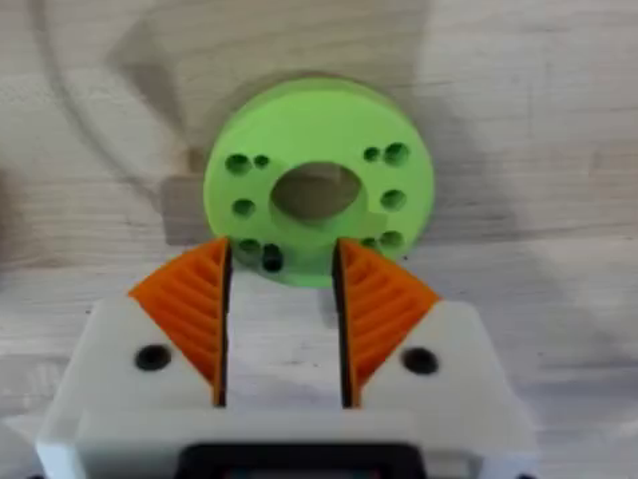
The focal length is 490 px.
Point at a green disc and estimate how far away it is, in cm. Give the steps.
Position in the image: (319, 119)
Opposite edges: (208, 222), (420, 139)
Size in the image = √((420 − 208)² + (222 − 139)²) = 228 px
True size ≈ 8.6 cm
Distance = focal length × true size ÷ size in the image = 490 × 8.6 ÷ 228 = 18.5 cm
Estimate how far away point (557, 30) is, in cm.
17.2
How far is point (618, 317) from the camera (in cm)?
24.8
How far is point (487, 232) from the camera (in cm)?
22.0
